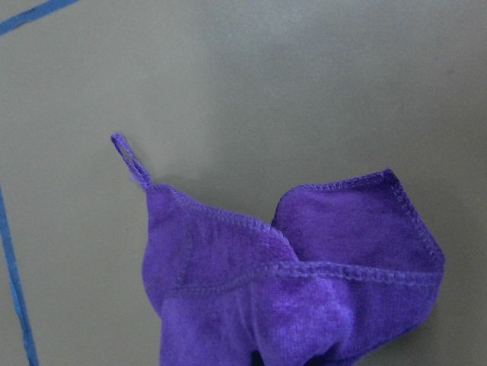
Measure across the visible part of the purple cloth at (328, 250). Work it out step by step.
Real size ≈ 18.6 cm
Edge pixels: (146, 250), (440, 250)
Size in pixels = 440 - 146 = 294 px
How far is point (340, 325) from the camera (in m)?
0.16
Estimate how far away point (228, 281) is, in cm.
18.0
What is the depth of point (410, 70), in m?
0.22
